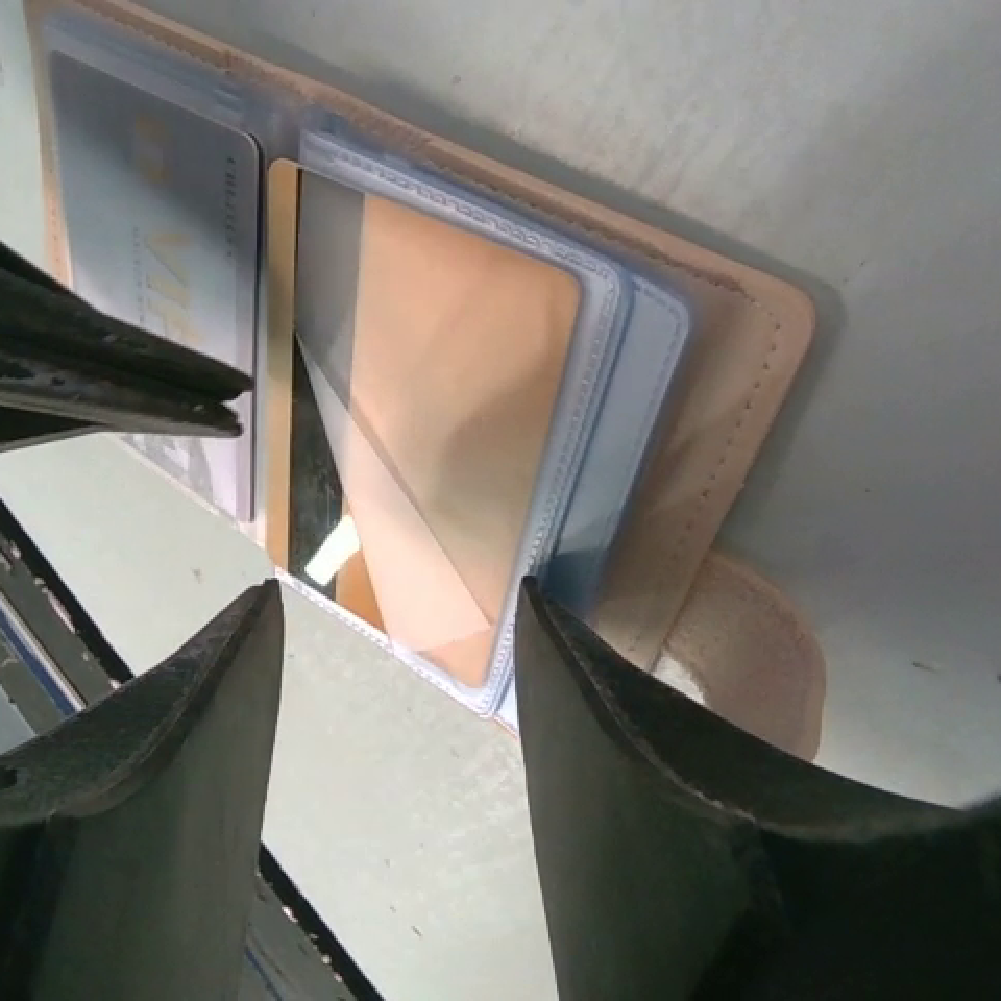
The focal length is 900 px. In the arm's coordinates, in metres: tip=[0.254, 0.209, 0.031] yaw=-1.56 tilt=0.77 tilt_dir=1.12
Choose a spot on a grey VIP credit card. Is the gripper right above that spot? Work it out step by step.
Grey VIP credit card: pixel (155, 167)
Where the gripper would land: (442, 568)
Error right in the picture ≈ -0.070 m
Error up in the picture ≈ 0.057 m
Picture right, in the arm's axes = (cos(yaw), sin(yaw)) = (cos(-1.56), sin(-1.56)) = (0.011, -1.000)
Picture up, in the arm's axes = (-sin(yaw), cos(yaw)) = (1.000, 0.011)
Move = error right × picture right + error up × picture up = -0.070 × (0.011, -1.000) + 0.057 × (1.000, 0.011) = (0.056, 0.071) m
Target = tip + move = (0.254, 0.209) + (0.056, 0.071) = (0.310, 0.280) m
Length of the move = √(0.056² + 0.071²) = 0.090 m
Lined up (within 0.02 m)? 0.090 ≥ 0.02, so no
